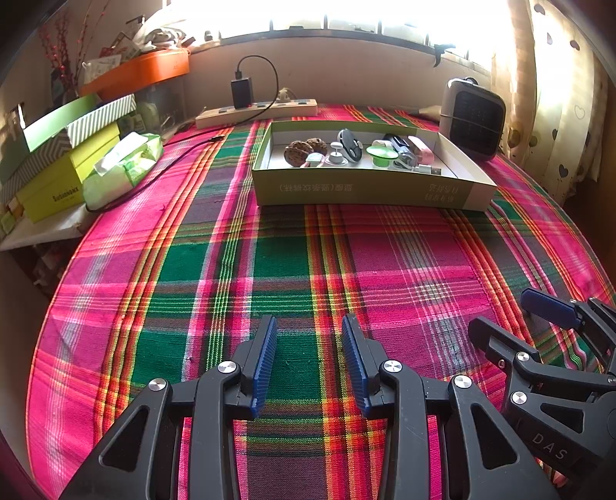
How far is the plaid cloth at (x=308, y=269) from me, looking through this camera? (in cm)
About 15.4 cm.

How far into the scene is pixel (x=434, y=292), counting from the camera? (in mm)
About 139 mm.

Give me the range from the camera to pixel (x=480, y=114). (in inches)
About 9.6 in.

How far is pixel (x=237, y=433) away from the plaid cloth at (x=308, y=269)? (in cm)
About 10.7 cm.

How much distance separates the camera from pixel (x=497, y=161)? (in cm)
About 32.9 cm.

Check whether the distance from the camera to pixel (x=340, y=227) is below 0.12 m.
No.

